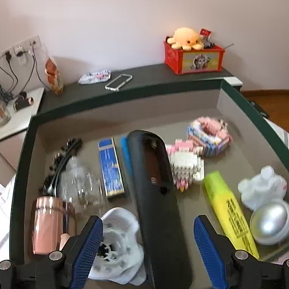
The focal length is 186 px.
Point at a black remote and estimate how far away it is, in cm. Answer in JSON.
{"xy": [160, 214], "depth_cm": 13.8}
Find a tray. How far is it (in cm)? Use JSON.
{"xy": [265, 123], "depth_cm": 17.7}
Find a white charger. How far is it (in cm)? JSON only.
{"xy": [118, 244], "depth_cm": 12.8}
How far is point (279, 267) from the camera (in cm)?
6.2
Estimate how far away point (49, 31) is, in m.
0.69
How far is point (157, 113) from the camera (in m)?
0.25
